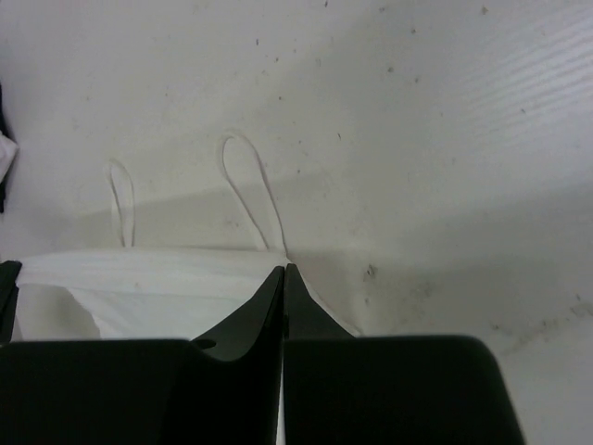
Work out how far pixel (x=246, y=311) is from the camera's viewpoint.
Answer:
I'd say 10 centimetres.
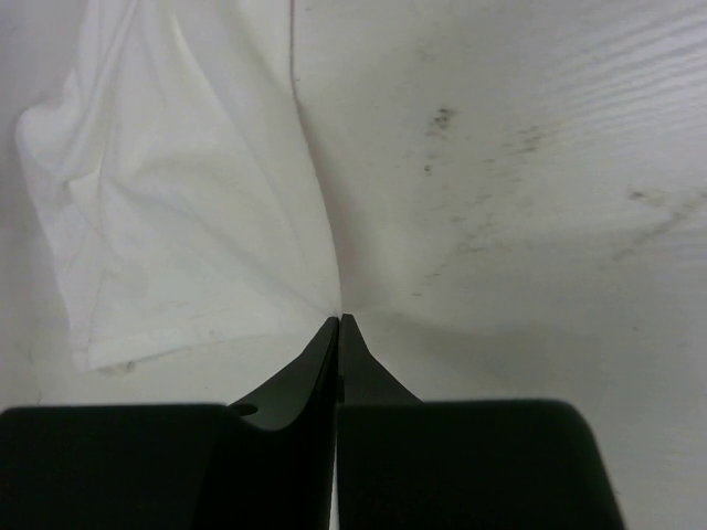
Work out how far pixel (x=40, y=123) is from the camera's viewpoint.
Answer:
I'd say 32 centimetres.
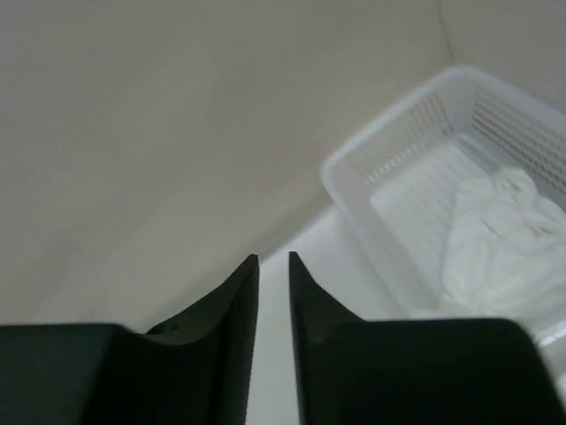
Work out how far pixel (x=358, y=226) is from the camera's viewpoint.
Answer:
I'd say 46 centimetres.
